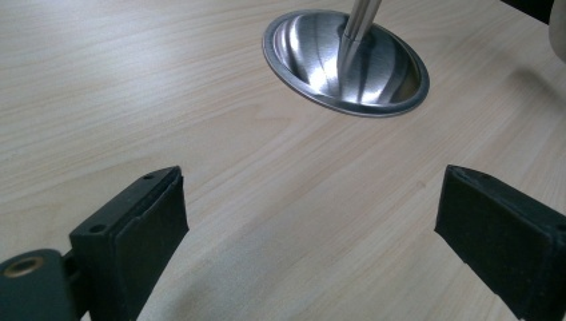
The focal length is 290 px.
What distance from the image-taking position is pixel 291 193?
16.0 centimetres

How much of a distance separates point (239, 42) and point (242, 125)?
90mm

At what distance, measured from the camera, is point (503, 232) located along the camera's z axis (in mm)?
65

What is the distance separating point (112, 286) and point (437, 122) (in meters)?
0.230

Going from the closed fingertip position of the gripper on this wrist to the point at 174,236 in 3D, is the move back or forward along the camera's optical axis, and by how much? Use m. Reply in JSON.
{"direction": "back", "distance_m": 0.025}

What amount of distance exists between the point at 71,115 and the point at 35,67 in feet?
0.163

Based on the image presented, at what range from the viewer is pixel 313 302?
0.423 feet

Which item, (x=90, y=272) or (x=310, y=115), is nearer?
(x=90, y=272)

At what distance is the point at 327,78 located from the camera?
8.58 inches

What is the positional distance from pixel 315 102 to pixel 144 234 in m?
0.159

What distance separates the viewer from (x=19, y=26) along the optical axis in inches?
7.75

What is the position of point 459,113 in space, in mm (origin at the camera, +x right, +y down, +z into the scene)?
(146, -38, 234)

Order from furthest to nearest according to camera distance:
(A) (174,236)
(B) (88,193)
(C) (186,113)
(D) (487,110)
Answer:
(D) (487,110)
(C) (186,113)
(B) (88,193)
(A) (174,236)

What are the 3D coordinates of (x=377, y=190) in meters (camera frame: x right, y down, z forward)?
(0.057, 0.018, 0.172)

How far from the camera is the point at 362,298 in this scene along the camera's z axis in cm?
13.4

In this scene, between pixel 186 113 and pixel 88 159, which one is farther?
pixel 186 113

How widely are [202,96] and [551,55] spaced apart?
0.401 metres

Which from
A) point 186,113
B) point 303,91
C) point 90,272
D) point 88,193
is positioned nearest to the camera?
point 90,272

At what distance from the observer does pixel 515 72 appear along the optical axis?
0.964 feet

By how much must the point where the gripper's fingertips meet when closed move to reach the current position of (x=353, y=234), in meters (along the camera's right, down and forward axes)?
(0.027, 0.033, 0.040)

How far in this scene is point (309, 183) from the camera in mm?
166

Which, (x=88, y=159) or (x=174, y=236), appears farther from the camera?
(x=88, y=159)

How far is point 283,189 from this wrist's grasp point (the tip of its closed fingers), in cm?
5.0

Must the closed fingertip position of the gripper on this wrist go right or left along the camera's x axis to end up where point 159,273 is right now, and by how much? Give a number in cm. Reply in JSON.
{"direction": "left", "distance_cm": 4.4}

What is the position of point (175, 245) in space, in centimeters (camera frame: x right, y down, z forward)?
(-3.3, 2.6, 8.9)

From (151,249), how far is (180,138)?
4.09 inches

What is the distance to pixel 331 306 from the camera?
0.129 meters
